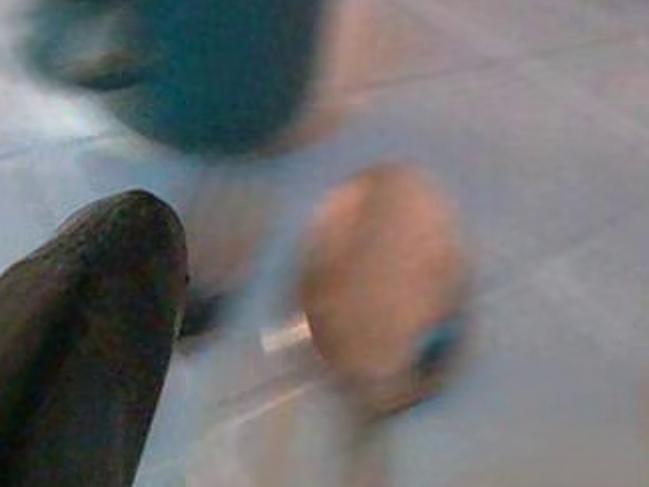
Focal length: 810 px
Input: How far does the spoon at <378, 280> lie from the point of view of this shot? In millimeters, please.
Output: Approx. 168mm
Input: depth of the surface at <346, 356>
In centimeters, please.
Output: Approx. 16.0cm
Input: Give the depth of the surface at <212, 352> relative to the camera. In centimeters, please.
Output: Approx. 16.4cm
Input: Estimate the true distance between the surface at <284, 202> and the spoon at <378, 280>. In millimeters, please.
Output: Approx. 55mm
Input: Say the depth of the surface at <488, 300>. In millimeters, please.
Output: Approx. 193mm
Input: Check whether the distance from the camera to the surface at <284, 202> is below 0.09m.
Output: Nope
